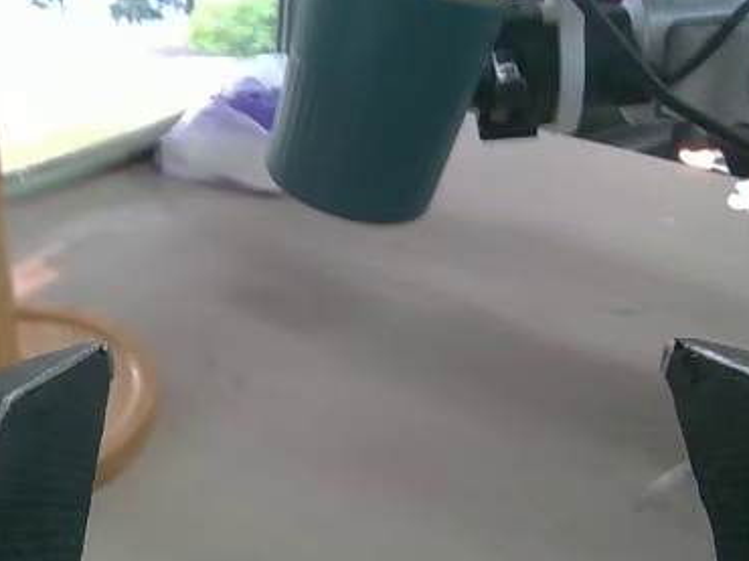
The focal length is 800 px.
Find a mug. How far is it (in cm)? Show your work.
Pixel: (379, 84)
Opposite edges: (290, 56), (463, 113)
Size in pixels = √((463 - 290)² + (113 - 56)²) = 182 px
Real size ≈ 7.9 cm
Depth = focal length · real size / size in pixels = 800 · 7.9 / 182 = 34.7 cm
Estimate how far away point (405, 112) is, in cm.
33.0
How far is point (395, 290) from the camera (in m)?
0.421
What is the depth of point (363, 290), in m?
0.418
